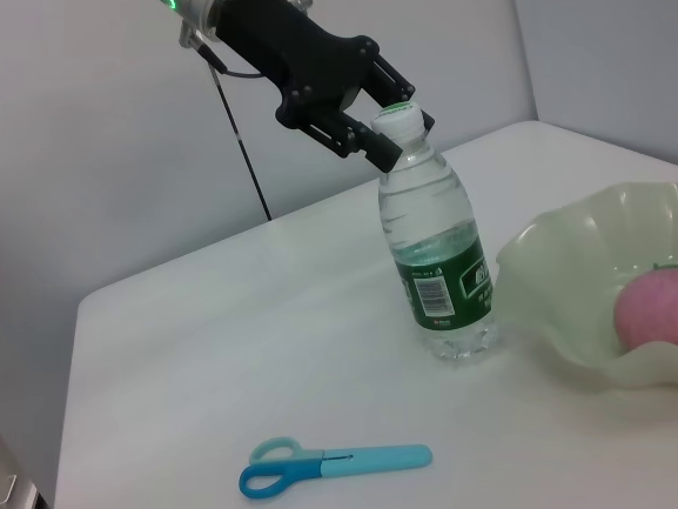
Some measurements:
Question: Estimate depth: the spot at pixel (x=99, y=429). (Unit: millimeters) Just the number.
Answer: 565

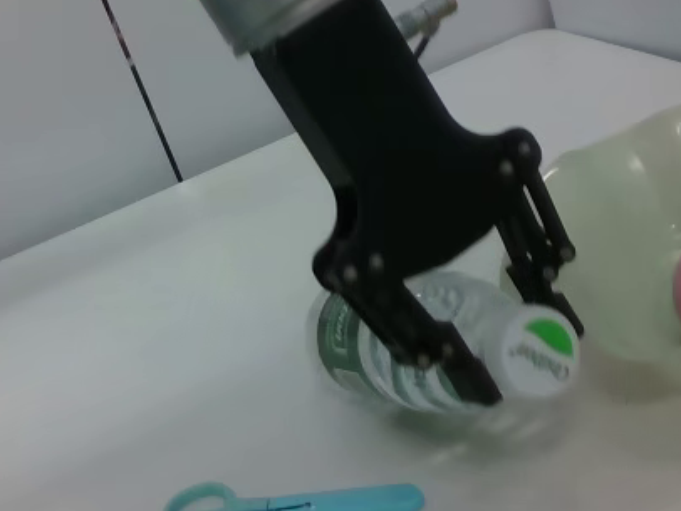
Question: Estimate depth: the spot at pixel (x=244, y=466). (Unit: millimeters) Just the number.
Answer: 491

